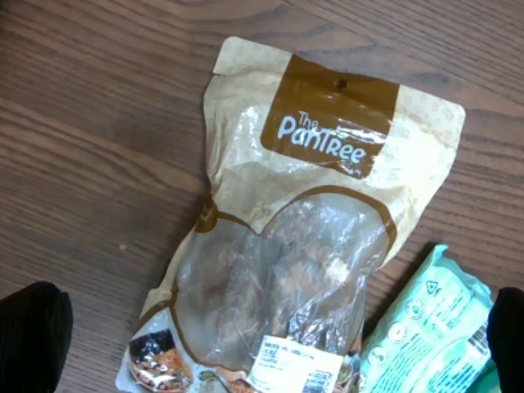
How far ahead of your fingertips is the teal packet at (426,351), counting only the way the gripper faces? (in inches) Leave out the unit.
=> 4.6
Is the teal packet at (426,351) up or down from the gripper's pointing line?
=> down
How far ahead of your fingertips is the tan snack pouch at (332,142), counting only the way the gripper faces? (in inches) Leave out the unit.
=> 6.2
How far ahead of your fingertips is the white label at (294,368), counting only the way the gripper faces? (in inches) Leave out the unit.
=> 3.9
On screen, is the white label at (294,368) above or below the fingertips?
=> Below
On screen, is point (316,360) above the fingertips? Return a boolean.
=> False
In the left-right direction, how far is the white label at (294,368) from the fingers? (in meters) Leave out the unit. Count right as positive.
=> 0.012
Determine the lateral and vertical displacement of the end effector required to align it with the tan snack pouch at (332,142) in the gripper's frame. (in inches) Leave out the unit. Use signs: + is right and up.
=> 1.4, -1.2
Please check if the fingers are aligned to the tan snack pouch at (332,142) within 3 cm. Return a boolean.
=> False
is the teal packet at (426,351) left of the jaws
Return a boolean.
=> False
